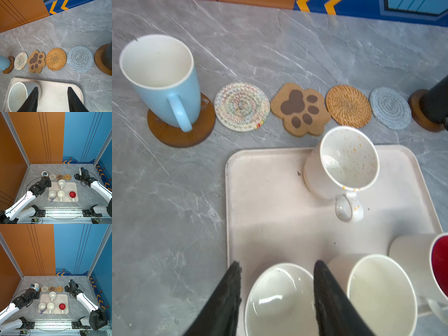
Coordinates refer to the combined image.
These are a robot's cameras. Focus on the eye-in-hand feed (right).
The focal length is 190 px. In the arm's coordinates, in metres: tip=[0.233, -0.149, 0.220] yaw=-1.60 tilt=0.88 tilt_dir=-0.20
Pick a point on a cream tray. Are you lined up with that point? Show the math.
Cream tray: pixel (269, 204)
Where the gripper would land if lowered straight down: (249, 257)
Error right in the picture ≈ 0.029 m
Error up in the picture ≈ 0.075 m
Picture right, in the arm's axes = (cos(yaw), sin(yaw)) = (cos(-1.60), sin(-1.60)) = (-0.029, -1.000)
Picture up, in the arm's axes = (-sin(yaw), cos(yaw)) = (1.000, -0.029)
Move = error right × picture right + error up × picture up = 0.029 × (-0.029, -1.000) + 0.075 × (1.000, -0.029) = (0.074, -0.031) m
Target = tip + move = (0.233, -0.149) + (0.074, -0.031) = (0.307, -0.180) m
Length of the move = √(0.074² + (-0.031)²) = 0.080 m
Lined up (within 0.02 m)? 0.080 ≥ 0.02, so no
